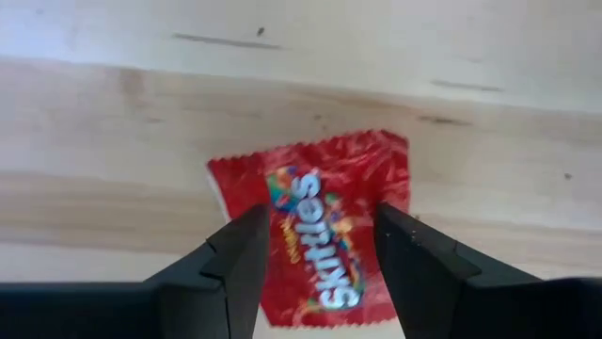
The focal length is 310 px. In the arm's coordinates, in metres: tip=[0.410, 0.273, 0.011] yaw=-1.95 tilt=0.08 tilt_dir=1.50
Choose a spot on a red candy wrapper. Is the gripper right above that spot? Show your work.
Red candy wrapper: pixel (323, 182)
Where the gripper would land: (329, 220)
Offset right in the picture ≈ -0.003 m
Offset up in the picture ≈ 0.015 m
Picture right, in the arm's axes = (cos(yaw), sin(yaw)) = (cos(-1.95), sin(-1.95)) = (-0.370, -0.929)
Picture up, in the arm's axes = (-sin(yaw), cos(yaw)) = (0.929, -0.370)
Move = offset right · picture right + offset up · picture up = -0.003 · (-0.370, -0.929) + 0.015 · (0.929, -0.370) = (0.015, -0.003) m
New position = tip + move = (0.410, 0.273) + (0.015, -0.003) = (0.425, 0.270) m
Distance to move = √(0.015² + (-0.003)²) = 0.015 m
Lined up (within 0.02 m)? 0.015 < 0.02, so yes
